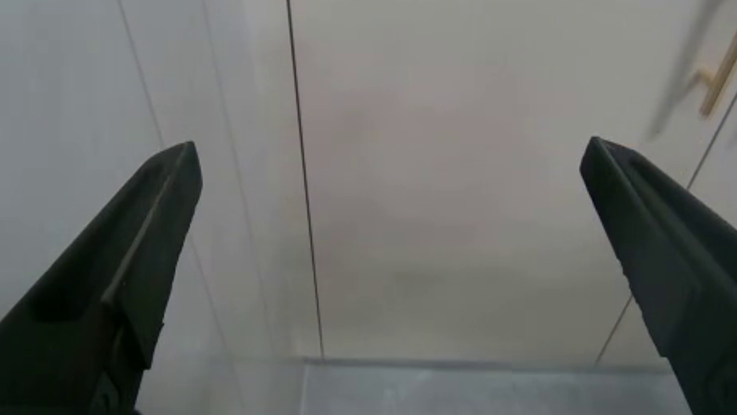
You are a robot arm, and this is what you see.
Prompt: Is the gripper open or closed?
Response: The gripper is open.

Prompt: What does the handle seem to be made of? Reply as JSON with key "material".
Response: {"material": "metal"}

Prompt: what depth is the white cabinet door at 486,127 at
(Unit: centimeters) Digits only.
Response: 49.0

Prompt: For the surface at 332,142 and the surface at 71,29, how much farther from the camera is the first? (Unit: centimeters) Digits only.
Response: 32.3

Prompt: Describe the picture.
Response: Two dark gripper fingers are held apart in front of pale, smooth panels with thin dark seams, with part of a gold-coloured handle at the upper right and a grey surface along the bottom.

